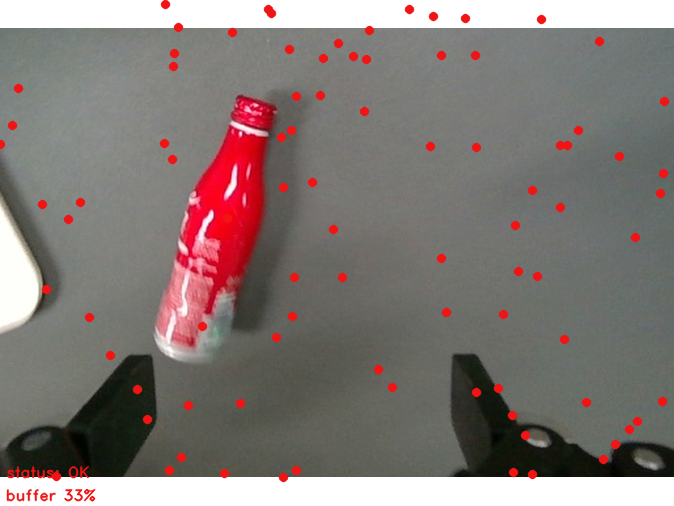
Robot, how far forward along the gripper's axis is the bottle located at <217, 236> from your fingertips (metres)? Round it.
Roughly 0.17 meters
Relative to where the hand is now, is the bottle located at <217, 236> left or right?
Left
